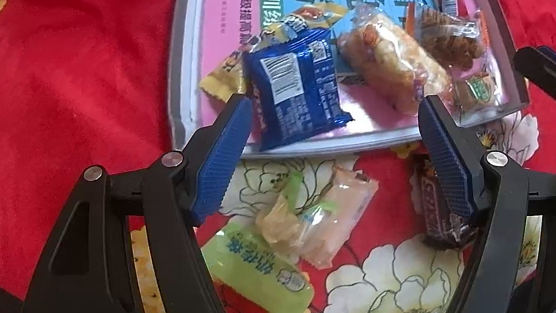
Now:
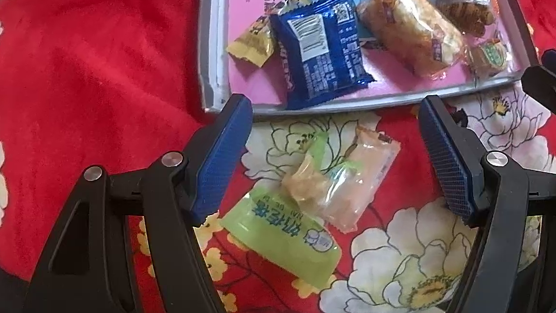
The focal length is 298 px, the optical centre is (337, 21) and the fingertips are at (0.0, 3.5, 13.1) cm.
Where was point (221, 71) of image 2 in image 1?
[194, 106]
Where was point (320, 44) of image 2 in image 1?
[294, 85]
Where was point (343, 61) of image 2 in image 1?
[319, 102]
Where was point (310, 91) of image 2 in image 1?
[283, 133]
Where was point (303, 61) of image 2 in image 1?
[275, 103]
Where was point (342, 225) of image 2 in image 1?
[317, 262]
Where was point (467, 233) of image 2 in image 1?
[447, 267]
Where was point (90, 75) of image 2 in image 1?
[65, 106]
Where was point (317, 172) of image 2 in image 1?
[291, 213]
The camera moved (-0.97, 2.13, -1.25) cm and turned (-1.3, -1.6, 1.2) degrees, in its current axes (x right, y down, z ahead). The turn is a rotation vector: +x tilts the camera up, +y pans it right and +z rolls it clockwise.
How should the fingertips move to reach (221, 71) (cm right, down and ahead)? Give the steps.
Same point in image 1: (194, 106)
Lens distortion: too large to triangulate
Depth ≈ 19.7 cm
Right of the camera ≈ -8.2 cm
Down from the camera ≈ 3.5 cm
From the fingertips = (right, down, depth) - fingertips = (-8.2, 3.5, 19.7) - (0.0, 3.5, 13.1) = (-8.2, 0.0, 6.6) cm
Would closing now pinch that exact spot? no
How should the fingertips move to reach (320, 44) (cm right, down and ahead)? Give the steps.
Same point in image 1: (294, 85)
Lens distortion: small
Without the rotation = (294, 85) rotated by (1.3, 1.6, -1.2) degrees = (304, 79)
Parallax in y = 79 - 44 = 35 px
Pixels from centre = 79 - 21 = 58 px
Depth = (focal length · move down - pixels from centre · move ahead) / parallax = (298 · 2.13 - 58 · (-1.25)) / 35 = (634.74 - (-72.5)) / 35 = 707.24 / 35 = 20.2 cm
Right of the camera = (x - centre x) · depth / focal length = (320 - 337) · 20.2 / 298 = -1.2 cm
Down from the camera = (y - centre y) · depth / focal length = (44 - 21) · 20.2 / 298 = 1.6 cm
From the fingertips = (right, down, depth) - fingertips = (-1.2, 1.6, 20.2) - (0.0, 3.5, 13.1) = (-1.2, -1.9, 7.1) cm
Would closing now pinch that exact spot? no
